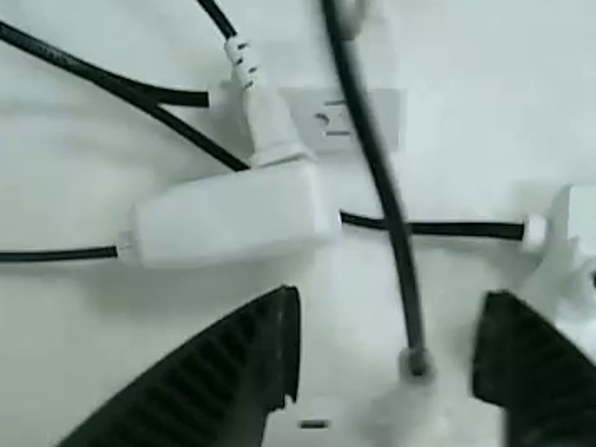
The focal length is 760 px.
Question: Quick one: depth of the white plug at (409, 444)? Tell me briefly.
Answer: Around 19.2 cm.

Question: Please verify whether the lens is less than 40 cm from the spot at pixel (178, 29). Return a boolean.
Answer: true

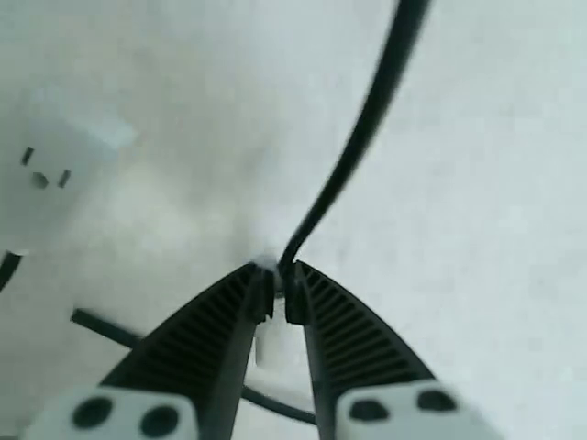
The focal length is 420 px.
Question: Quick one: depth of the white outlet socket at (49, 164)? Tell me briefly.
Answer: Around 14.8 cm.

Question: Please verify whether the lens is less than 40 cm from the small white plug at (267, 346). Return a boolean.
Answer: true

